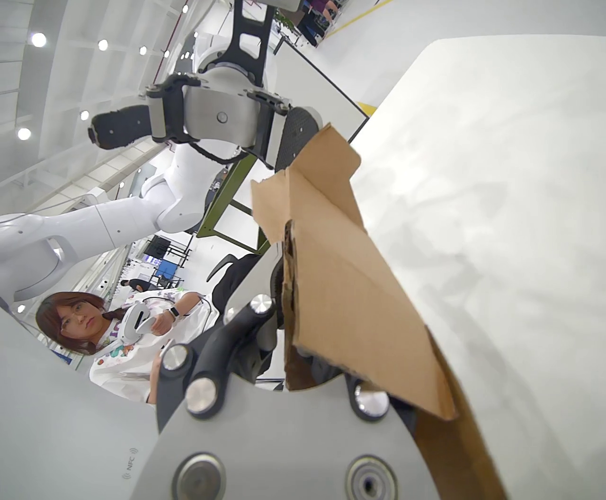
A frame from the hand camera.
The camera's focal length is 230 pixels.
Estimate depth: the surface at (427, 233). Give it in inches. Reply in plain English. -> The z-distance from the camera to the surface at (427, 233) is 11.2 inches.
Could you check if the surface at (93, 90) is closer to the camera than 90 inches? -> no
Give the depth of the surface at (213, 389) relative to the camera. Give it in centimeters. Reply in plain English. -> The distance between the lens and the surface at (213, 389) is 5.8 centimeters.
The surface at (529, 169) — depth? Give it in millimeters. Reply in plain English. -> The surface at (529, 169) appears at a camera distance of 213 millimeters.
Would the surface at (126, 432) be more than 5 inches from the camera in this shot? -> yes
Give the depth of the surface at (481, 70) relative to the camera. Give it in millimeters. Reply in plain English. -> The surface at (481, 70) lies at roughly 297 millimeters from the camera.
